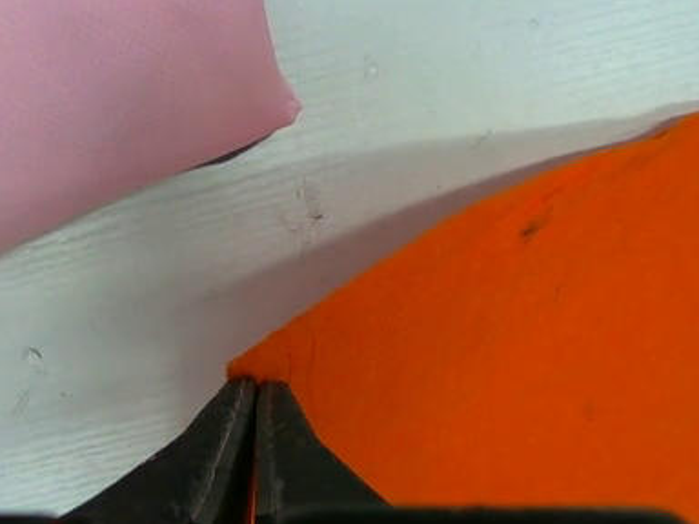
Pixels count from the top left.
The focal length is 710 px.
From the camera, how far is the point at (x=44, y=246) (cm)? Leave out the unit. 20.4
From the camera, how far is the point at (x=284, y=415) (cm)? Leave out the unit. 11.7
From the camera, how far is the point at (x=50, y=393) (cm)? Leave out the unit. 21.0
